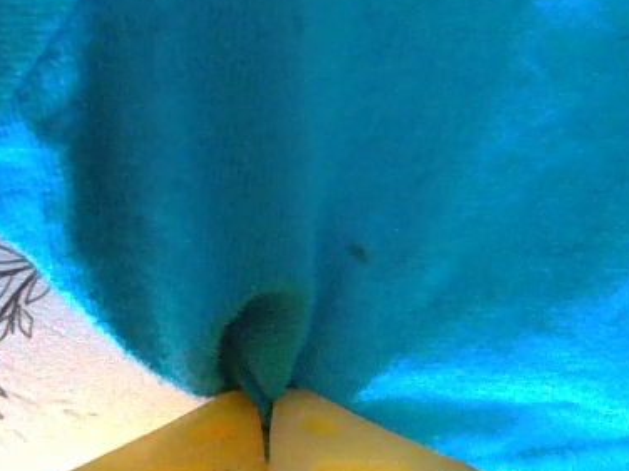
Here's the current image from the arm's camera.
[request] I need the actual distance from the cloth @ 268,348 to the surface at 494,91, not the on-screen one. Roughly is fine.
[reply] 5 centimetres
[request] From the camera's viewpoint, is the surface at 494,91 closer in than the surface at 87,119? Reply YES or NO.
[reply] NO
[request] How far is the cloth @ 268,348 from me, looking through this camera? Roughly is fine.
[reply] 9 centimetres
[request] How far does the surface at 373,70 lie from the point of view of this shot? Roughly is fine.
[reply] 8 centimetres
